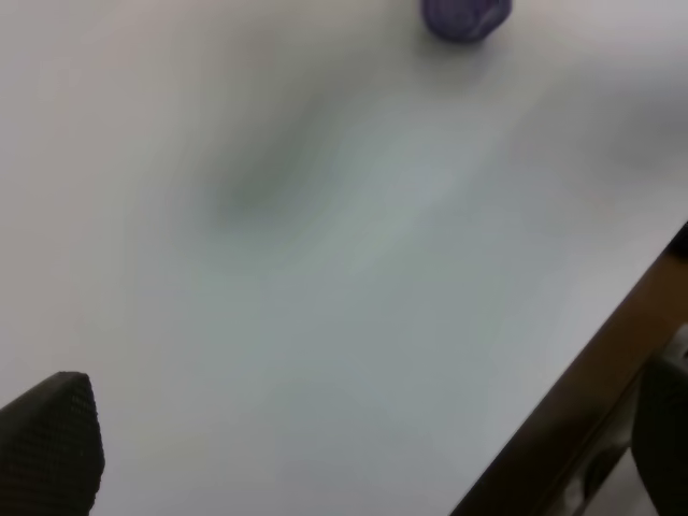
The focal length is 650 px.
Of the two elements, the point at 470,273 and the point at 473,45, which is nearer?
the point at 470,273

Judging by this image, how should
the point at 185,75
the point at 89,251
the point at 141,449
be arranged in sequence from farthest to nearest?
the point at 185,75
the point at 89,251
the point at 141,449

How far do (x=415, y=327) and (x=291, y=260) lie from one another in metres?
0.085

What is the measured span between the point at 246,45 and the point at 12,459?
1.356 feet

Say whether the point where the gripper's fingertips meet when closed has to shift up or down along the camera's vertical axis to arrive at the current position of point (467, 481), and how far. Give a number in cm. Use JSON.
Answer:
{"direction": "down", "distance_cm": 8.7}

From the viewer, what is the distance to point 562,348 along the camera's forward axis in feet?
1.215

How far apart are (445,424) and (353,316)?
79 mm

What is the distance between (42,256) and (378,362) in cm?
21.3

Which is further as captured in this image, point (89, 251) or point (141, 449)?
point (89, 251)

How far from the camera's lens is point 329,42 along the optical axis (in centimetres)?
46.5

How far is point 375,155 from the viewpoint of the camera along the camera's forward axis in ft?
1.401

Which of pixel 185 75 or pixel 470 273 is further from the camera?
pixel 185 75

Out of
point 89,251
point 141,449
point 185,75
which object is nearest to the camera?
point 141,449

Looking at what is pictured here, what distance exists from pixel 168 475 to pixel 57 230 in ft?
0.552

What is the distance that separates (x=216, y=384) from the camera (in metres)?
0.366

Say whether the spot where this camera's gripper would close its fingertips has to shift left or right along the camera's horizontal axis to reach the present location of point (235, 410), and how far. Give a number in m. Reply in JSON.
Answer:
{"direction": "left", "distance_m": 0.065}

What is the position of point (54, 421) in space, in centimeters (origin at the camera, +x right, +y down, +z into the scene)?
(-4.6, 2.6, 10.5)

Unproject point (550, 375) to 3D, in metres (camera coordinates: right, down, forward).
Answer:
(0.112, 0.064, 0.364)

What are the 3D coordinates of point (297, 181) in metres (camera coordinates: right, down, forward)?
(-0.032, -0.050, 0.420)

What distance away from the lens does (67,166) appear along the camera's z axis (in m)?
0.427

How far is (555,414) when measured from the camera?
357mm

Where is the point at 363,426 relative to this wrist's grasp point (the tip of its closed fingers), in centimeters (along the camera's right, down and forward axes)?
(0.5, 6.2, 23.5)

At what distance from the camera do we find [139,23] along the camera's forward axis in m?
0.476

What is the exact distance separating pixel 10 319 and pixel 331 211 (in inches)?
7.82

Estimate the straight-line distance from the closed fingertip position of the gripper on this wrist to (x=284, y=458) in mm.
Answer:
244

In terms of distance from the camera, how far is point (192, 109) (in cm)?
44.5

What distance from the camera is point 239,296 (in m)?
0.388
